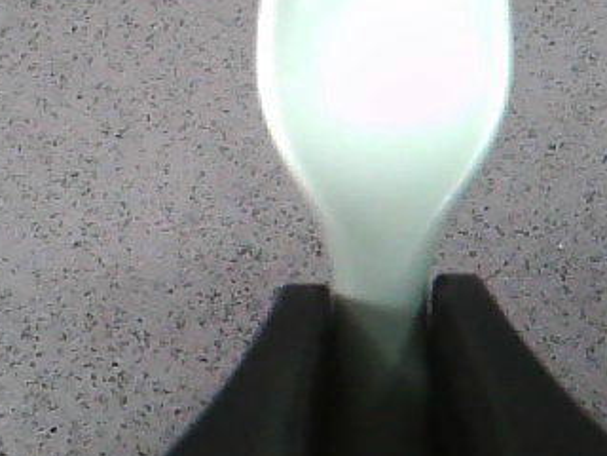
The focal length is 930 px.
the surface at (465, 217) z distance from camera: 37.2 centimeters
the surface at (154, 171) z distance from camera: 39.5 centimeters
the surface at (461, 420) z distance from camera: 9.5 centimeters
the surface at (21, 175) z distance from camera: 40.2 centimeters
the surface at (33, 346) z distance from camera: 38.0 centimeters
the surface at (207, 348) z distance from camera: 37.0 centimeters
